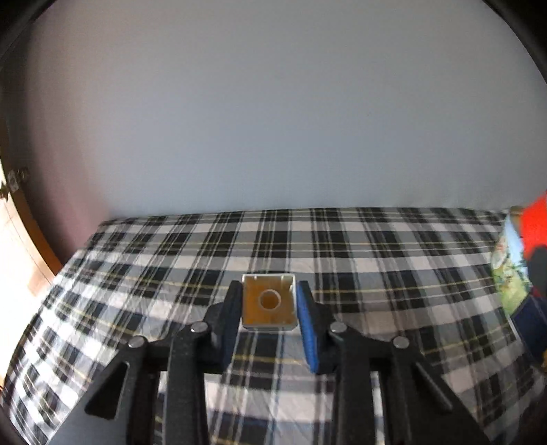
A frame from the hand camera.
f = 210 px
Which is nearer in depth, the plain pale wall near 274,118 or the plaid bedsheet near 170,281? the plaid bedsheet
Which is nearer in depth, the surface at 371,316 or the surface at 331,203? the surface at 371,316
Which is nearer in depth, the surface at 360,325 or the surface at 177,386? the surface at 177,386
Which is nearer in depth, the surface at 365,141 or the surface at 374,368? the surface at 374,368
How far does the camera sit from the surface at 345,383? approximately 4.8 centimeters
